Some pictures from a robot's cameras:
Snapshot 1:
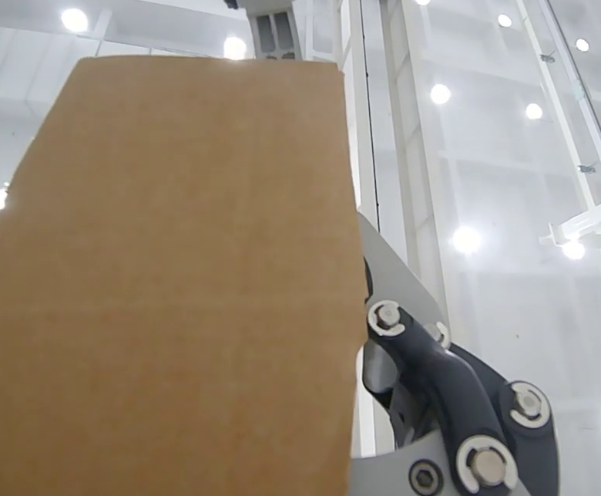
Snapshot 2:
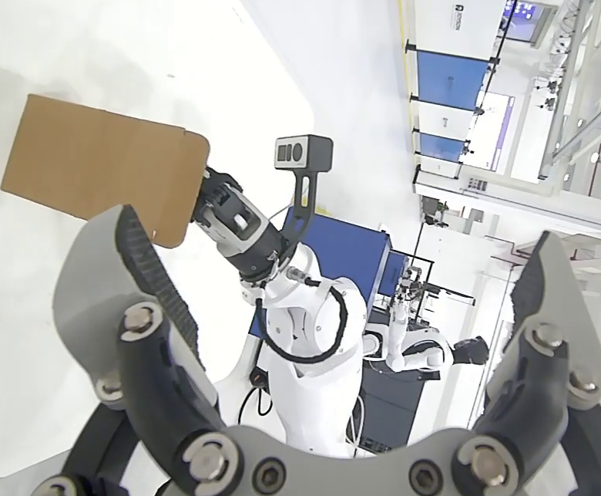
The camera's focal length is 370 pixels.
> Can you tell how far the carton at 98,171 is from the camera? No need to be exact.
1 foot
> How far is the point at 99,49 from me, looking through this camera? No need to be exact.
1 foot
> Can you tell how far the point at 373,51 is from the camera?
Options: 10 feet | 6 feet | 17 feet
10 feet
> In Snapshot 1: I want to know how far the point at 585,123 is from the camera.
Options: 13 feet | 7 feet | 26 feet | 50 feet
13 feet
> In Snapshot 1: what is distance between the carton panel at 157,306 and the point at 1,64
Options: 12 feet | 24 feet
24 feet
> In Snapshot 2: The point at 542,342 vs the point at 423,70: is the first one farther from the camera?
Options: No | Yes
No
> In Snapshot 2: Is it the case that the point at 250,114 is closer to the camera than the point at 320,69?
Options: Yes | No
Yes
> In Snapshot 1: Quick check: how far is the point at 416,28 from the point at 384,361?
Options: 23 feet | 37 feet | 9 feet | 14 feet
23 feet
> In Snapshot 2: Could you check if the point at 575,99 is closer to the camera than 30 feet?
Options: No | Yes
Yes
